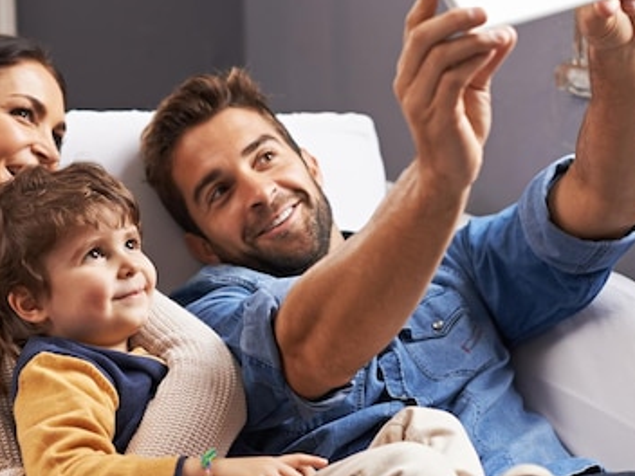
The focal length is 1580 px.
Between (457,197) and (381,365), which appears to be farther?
(381,365)

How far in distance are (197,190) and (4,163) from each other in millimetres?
257

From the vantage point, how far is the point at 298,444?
176 cm

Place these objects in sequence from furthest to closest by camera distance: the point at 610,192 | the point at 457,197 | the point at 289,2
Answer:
the point at 289,2
the point at 610,192
the point at 457,197

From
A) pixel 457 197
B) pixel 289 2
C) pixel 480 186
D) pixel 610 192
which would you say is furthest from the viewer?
pixel 289 2

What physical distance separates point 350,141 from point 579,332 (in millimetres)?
526

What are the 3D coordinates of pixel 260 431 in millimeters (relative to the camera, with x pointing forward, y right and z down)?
(1783, -64, 218)

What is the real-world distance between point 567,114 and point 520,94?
147 mm

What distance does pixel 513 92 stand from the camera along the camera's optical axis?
2.58 m

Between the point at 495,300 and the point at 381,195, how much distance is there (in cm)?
39

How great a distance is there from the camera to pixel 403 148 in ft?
9.91

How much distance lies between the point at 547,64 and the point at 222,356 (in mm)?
975

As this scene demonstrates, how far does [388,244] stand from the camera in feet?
4.97

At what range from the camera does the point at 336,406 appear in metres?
1.73

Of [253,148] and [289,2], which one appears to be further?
[289,2]

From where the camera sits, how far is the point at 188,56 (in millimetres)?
3748

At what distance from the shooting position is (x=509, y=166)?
2615 mm

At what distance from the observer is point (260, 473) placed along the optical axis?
4.94 feet

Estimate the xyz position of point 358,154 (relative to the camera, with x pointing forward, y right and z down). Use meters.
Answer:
(2.30, 0.06, -0.12)

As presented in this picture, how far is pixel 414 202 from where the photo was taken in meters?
1.49

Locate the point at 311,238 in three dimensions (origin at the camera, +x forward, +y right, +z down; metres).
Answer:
(1.93, -0.01, 0.00)

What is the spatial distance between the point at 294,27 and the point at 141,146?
4.62ft
